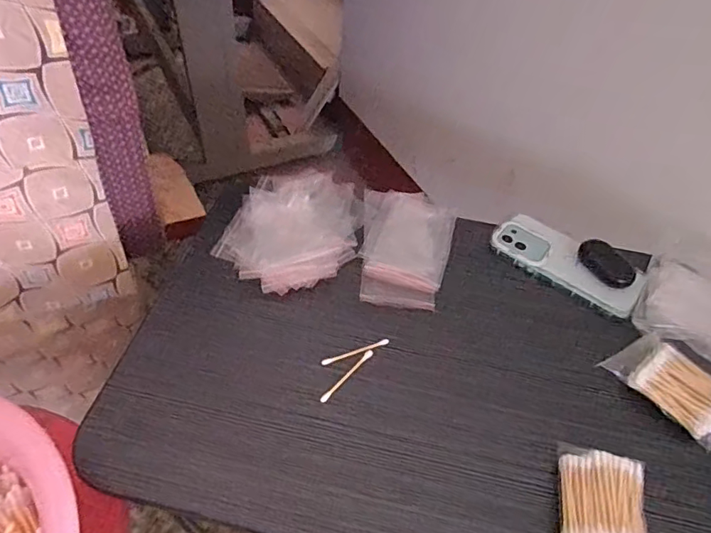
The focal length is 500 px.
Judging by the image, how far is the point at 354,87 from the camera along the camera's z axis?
4.161 ft

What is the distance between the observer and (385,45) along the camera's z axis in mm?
1144

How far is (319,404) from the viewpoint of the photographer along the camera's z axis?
44.8 cm

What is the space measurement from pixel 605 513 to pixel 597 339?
17.2 cm

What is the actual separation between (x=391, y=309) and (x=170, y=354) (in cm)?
22.0

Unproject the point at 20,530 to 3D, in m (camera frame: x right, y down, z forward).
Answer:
(-0.252, 0.199, 0.375)

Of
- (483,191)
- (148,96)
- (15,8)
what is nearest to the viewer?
(15,8)

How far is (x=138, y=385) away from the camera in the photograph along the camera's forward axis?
0.441 metres

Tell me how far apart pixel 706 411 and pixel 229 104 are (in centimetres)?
113.8

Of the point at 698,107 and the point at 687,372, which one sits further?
the point at 698,107

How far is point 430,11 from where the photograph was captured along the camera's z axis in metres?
1.001

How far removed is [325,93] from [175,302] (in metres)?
1.043

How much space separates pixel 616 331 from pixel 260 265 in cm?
37.1

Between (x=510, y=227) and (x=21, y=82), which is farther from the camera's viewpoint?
(x=510, y=227)

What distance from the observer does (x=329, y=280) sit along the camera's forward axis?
533mm

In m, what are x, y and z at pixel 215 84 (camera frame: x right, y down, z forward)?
(-0.336, -0.437, 1.194)

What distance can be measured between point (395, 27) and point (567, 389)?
91.0 centimetres

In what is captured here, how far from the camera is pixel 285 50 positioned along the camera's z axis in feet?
6.004

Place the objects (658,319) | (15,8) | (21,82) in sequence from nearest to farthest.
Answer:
(15,8)
(21,82)
(658,319)

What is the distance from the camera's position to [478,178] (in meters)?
0.957

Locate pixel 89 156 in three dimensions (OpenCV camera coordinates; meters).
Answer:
(-0.272, -0.112, 0.511)

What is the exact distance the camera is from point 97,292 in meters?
0.625

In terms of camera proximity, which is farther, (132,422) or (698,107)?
(698,107)
